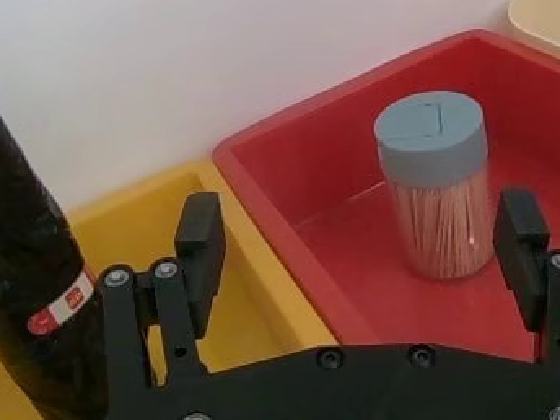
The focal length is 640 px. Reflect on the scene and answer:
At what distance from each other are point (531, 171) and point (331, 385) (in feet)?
0.913

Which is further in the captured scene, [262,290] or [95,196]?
[95,196]

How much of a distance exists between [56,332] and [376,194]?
19.4 centimetres

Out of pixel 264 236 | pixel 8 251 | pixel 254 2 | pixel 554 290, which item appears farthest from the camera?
pixel 254 2

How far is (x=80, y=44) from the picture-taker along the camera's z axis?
0.304 m

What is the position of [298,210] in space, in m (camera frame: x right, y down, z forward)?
(0.011, 0.000, 0.367)

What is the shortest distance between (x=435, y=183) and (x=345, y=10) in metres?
0.141

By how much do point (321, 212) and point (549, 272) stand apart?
233 mm

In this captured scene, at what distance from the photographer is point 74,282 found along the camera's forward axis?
250 millimetres

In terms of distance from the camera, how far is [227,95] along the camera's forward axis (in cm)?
34.9

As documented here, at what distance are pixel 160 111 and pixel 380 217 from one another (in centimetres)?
13.2

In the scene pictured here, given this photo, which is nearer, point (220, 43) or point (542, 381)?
point (542, 381)

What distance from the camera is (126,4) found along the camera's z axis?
306mm

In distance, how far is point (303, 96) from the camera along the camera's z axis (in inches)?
14.60

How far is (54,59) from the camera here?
30.2 centimetres

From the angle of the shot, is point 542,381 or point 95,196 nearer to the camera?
point 542,381

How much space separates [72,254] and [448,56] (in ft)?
0.760

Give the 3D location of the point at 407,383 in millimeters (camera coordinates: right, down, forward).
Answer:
(22, 29, 111)

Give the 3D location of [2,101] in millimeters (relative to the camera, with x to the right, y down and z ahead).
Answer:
(-125, -50, 300)

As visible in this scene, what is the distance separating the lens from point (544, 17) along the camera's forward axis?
15.75 inches

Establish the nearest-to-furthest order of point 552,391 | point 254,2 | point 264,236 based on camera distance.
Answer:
point 552,391
point 264,236
point 254,2

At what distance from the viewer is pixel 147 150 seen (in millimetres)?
340

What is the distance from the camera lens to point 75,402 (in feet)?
0.884
